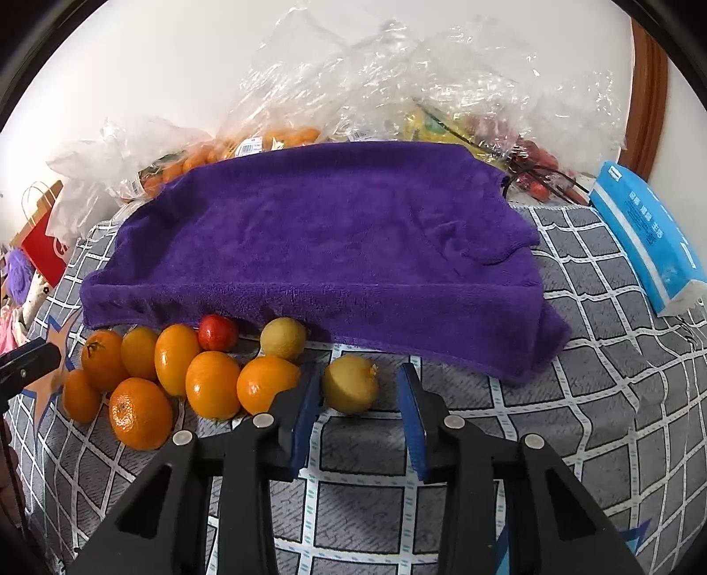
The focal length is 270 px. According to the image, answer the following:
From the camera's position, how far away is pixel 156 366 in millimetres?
121

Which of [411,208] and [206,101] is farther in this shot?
[206,101]

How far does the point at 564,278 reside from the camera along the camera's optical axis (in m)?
0.161

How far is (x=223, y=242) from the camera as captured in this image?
213 millimetres

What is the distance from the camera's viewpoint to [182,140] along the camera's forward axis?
0.295 metres

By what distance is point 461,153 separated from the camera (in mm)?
225

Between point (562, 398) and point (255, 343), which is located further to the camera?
point (255, 343)

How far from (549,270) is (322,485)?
200mm

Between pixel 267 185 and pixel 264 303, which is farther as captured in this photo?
pixel 267 185

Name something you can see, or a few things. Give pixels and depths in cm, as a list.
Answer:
- checked cloth (575,399): 10.2 cm
- purple towel (327,230): 20.8 cm
- yellow fruit (350,384): 10.9 cm

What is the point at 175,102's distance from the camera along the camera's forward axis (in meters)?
0.312

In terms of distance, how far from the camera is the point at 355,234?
20.1 centimetres

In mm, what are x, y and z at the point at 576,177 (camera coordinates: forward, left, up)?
(239, -281, 159)

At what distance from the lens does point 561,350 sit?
0.126 m

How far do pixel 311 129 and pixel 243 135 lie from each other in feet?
0.353

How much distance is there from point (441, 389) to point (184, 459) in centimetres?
11.3

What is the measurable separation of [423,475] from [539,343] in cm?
11.0

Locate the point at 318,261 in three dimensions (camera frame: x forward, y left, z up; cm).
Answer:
(18.5, 2.8, 2.7)
